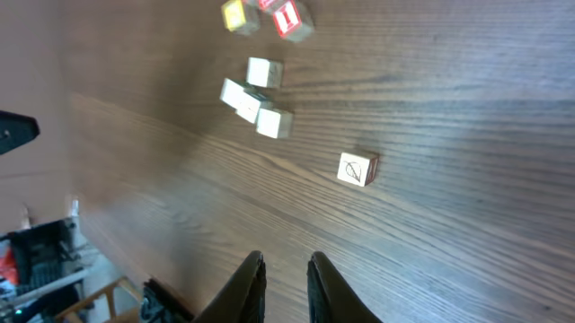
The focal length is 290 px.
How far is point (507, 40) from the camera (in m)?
0.232
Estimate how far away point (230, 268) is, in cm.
47.9
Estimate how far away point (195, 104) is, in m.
0.466
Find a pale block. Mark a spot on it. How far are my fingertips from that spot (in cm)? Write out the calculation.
Where the fingertips would meet: at (284, 267), depth ≈ 9.5 cm
Pale block: at (358, 161), depth ≈ 29.1 cm
Forward = object depth − fingertip depth = 29.1 − 9.5 = 19.6 cm
Right of the fingertips ≈ 7.3 cm
Down from the fingertips ≈ -3.3 cm
Total distance = √(forward² + right² + down²) = √(19.6² + 7.3² + (-3.3)²) = 21.2 cm
